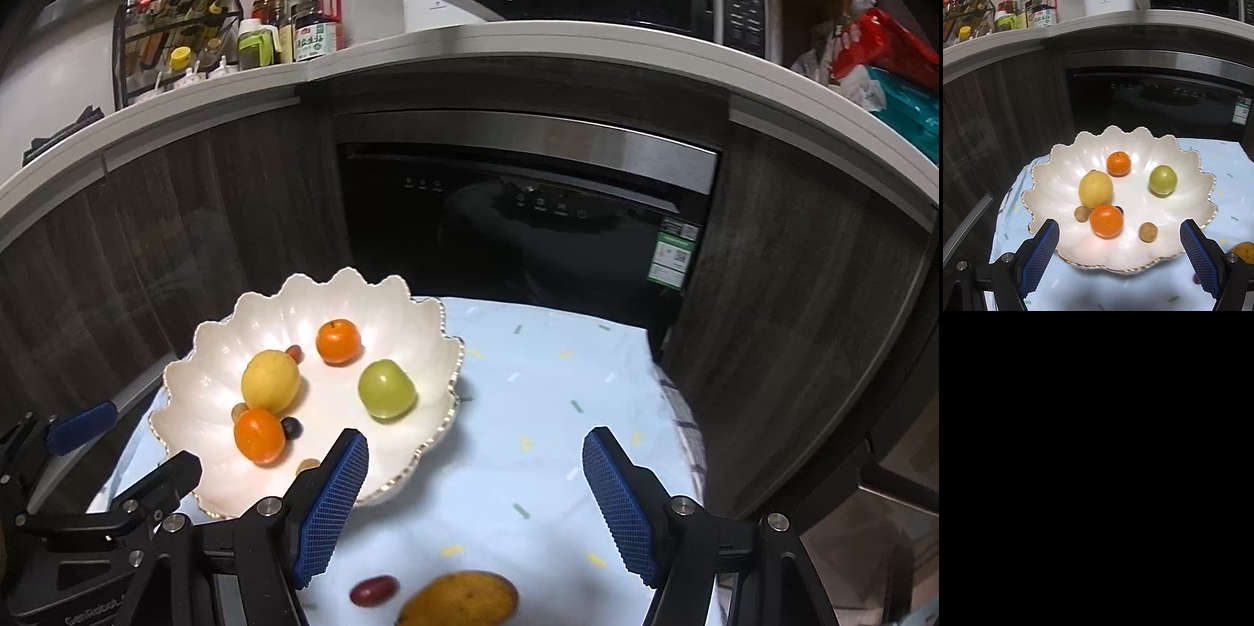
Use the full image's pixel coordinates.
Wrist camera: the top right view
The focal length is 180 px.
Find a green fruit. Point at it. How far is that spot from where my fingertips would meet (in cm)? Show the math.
Where the fingertips would meet: pixel (1119, 220), depth ~ 13.1 cm
Green fruit: pixel (1162, 179), depth ~ 27.6 cm
Forward = object depth - fingertip depth = 27.6 - 13.1 = 14.5 cm
Right of the fingertips ~ 6.8 cm
Down from the fingertips ~ -2.5 cm
Total distance = sqrt(forward**2 + right**2 + down**2) = sqrt(14.5**2 + 6.8**2 + (-2.5)**2) = 16.2 cm
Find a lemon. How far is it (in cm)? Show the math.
Location: (1095, 189)
Edges: (1078, 195), (1112, 183)
Apparent size = sqrt((1112 - 1078)**2 + (195 - 183)**2) = 36 px
Real size ~ 5.3 cm
Distance = focal length * real size / apparent size = 180 * 5.3 / 36 = 26.5 cm
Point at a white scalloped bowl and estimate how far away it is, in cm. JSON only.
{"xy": [1191, 167], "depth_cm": 28.6}
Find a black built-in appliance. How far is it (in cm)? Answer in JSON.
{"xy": [1159, 100], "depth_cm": 48.3}
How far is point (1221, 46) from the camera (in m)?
0.310
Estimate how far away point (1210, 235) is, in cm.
23.7
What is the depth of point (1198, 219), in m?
0.215
